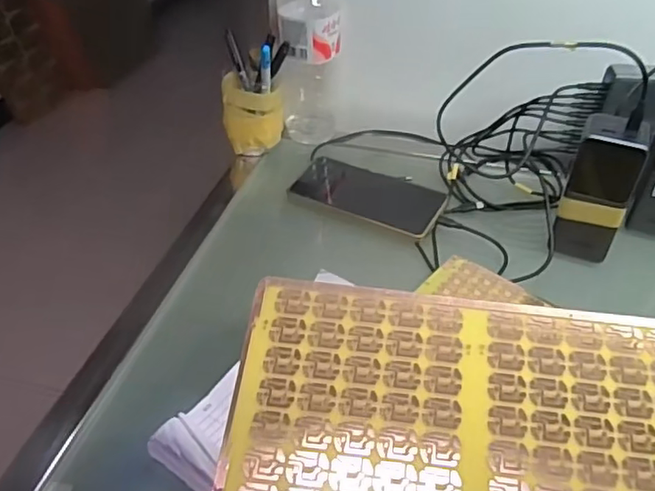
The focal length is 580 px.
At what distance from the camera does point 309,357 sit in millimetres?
301

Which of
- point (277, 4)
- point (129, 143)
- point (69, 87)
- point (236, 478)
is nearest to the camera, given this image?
point (236, 478)

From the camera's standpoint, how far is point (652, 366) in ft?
0.961

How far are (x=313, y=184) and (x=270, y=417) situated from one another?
479 millimetres

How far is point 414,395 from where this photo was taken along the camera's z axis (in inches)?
11.38

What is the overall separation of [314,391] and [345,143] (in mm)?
446

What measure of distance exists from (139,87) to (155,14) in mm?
318

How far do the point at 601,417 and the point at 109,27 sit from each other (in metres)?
2.451

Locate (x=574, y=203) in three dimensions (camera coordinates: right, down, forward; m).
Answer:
(0.223, -0.038, 0.516)

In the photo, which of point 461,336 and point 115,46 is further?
point 115,46

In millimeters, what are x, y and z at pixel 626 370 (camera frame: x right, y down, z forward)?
(154, 64, 293)

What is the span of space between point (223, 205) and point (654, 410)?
42.6 cm

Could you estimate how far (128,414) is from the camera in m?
0.445

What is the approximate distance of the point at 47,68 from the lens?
2.092m

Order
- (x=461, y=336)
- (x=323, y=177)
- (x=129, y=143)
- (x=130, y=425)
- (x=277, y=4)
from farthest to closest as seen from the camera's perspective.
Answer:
(x=129, y=143) → (x=323, y=177) → (x=277, y=4) → (x=130, y=425) → (x=461, y=336)

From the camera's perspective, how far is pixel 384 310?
0.314 metres

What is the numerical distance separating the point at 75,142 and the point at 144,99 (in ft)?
1.194

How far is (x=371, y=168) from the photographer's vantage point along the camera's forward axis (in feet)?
2.091

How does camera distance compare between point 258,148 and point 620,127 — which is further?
point 258,148

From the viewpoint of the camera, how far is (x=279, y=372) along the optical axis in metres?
0.297

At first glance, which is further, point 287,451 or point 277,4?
point 277,4

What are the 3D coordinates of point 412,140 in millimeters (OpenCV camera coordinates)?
(106, -130, 710)

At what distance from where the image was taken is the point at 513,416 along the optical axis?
0.283 m
